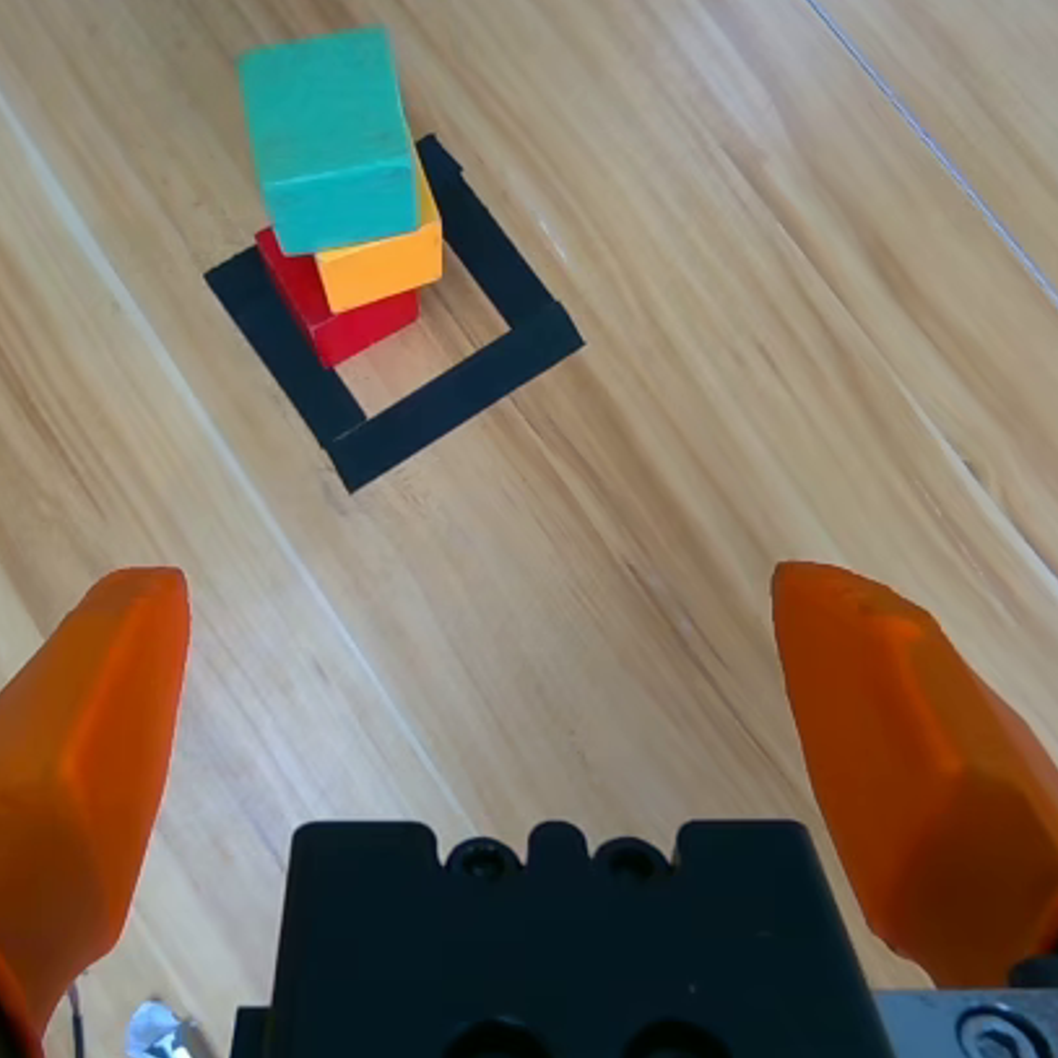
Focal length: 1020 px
Question: Estimate the width of the rectangular block at <334, 159>: is it below 60 mm? Return JSON.
Answer: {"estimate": true}

Question: Which 3D move takes the rectangular block at <334, 159> to the yellow cube at <399, 263>, stated as camera left/right, up/down and forward/back distances? Answer in millimetres. Use signs: + is right and down and forward. Return JSON.
Answer: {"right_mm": 15, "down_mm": 13, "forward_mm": 50}

